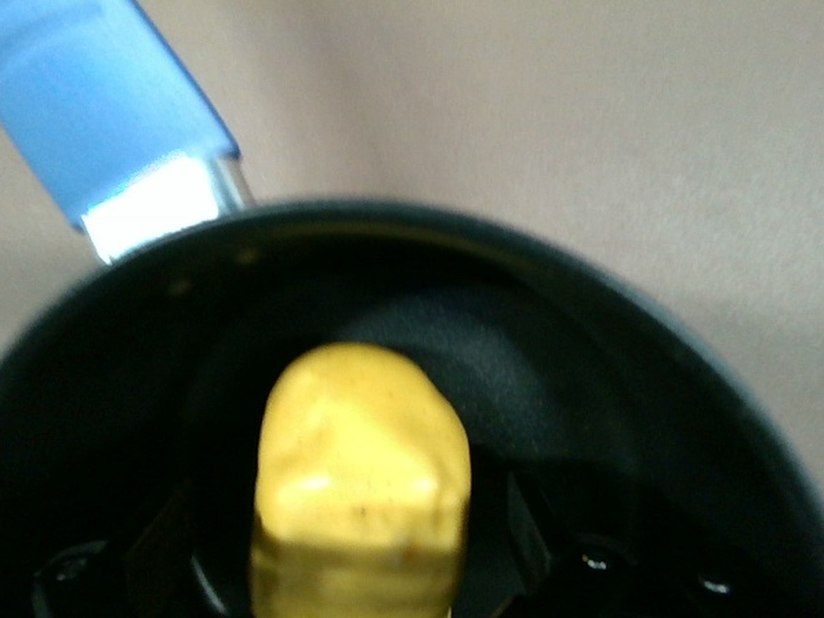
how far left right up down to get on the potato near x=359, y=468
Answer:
right: 0.2 inches, up: 0.9 inches
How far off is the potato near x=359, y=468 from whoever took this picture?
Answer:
4.9 inches
